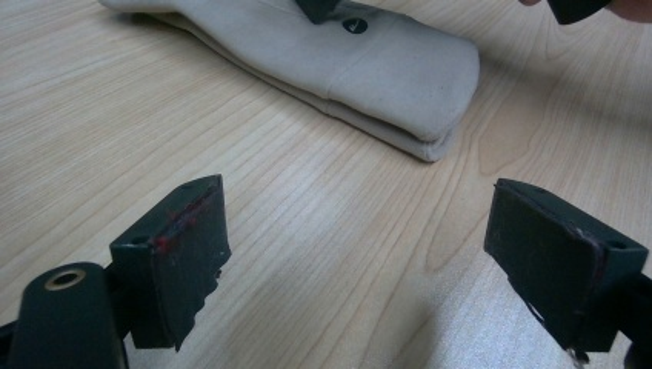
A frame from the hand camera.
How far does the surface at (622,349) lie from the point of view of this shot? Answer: 9.3 cm
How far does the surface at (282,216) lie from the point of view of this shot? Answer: 13.5 cm
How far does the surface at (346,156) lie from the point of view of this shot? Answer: 15.8 cm
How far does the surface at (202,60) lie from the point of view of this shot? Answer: 20.1 cm
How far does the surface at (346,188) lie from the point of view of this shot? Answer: 14.6 cm
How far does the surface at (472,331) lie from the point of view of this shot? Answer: 11.0 cm
